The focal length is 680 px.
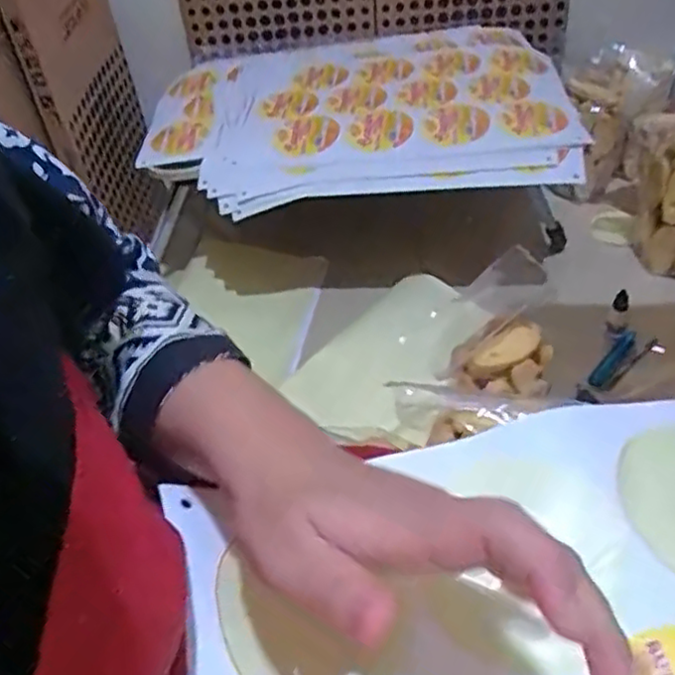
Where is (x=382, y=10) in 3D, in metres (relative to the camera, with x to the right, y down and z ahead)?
(0.079, -0.570, 1.193)

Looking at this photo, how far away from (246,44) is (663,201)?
2.475ft

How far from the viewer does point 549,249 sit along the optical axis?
1135 mm

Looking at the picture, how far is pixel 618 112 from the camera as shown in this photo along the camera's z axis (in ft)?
3.69

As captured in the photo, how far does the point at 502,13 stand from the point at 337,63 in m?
0.30

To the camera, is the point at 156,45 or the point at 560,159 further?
the point at 156,45

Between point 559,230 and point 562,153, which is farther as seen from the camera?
point 559,230

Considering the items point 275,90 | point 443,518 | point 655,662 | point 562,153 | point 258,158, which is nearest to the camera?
point 443,518

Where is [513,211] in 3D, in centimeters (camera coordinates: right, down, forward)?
(28.9, -20.6, 112.1)

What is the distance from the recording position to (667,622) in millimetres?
305

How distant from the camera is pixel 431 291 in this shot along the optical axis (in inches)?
40.98

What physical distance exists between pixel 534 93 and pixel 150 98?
0.64 metres

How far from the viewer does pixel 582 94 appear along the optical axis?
1.19m

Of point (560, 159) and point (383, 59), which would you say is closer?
point (560, 159)

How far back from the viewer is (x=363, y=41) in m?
1.18

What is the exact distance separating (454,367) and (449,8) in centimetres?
78.5

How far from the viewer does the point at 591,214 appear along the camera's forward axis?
1.21m

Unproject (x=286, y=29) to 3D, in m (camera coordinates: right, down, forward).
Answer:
(-0.091, -0.549, 1.219)

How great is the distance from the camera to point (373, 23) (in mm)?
1206

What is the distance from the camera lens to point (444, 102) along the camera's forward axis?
3.299 ft

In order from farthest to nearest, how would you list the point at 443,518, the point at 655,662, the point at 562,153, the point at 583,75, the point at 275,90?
the point at 583,75, the point at 275,90, the point at 562,153, the point at 655,662, the point at 443,518

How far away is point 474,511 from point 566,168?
758mm

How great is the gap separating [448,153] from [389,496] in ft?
2.55
